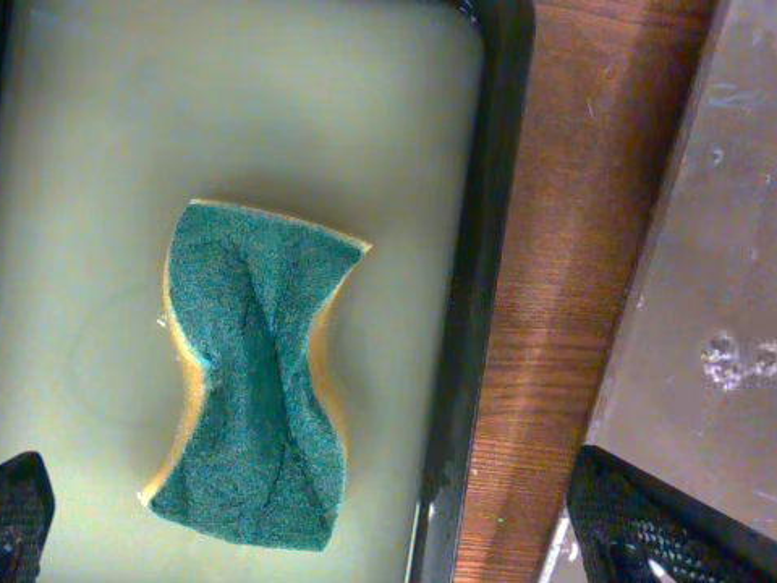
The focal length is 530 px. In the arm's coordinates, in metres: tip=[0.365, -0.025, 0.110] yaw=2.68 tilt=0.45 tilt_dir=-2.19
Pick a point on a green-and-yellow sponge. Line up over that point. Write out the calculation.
Green-and-yellow sponge: pixel (256, 373)
Going straight down, the gripper lands at: (291, 389)
Offset right in the image ≈ -0.012 m
Offset up in the image ≈ 0.005 m
Image right, in the arm's axes = (cos(yaw), sin(yaw)) = (cos(2.68), sin(2.68)) = (-0.895, 0.445)
Image up, in the arm's axes = (-sin(yaw), cos(yaw)) = (-0.445, -0.895)
Move = offset right × image right + offset up × image up = -0.012 × (-0.895, 0.445) + 0.005 × (-0.445, -0.895) = (0.009, -0.010) m
Goal = tip + move = (0.365, -0.025) + (0.009, -0.010) = (0.374, -0.035) m
Distance to move = √(0.009² + (-0.010)²) = 0.013 m
Lined up before the move (within 0.02 m)? 0.013 < 0.02, so yes
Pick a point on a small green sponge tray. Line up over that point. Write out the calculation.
Small green sponge tray: pixel (54, 193)
Going straight down, the gripper lands at: (291, 389)
Offset right in the image ≈ -0.091 m
Offset up in the image ≈ 0.070 m
Image right, in the arm's axes = (cos(yaw), sin(yaw)) = (cos(2.68), sin(2.68)) = (-0.895, 0.445)
Image up, in the arm's axes = (-sin(yaw), cos(yaw)) = (-0.445, -0.895)
Move = offset right × image right + offset up × image up = -0.091 × (-0.895, 0.445) + 0.070 × (-0.445, -0.895) = (0.050, -0.103) m
Goal = tip + move = (0.365, -0.025) + (0.050, -0.103) = (0.415, -0.128) m
Distance to move = √(0.050² + (-0.103)²) = 0.114 m
Lined up before the move (within 0.02 m)? 0.114 ≥ 0.02, so no
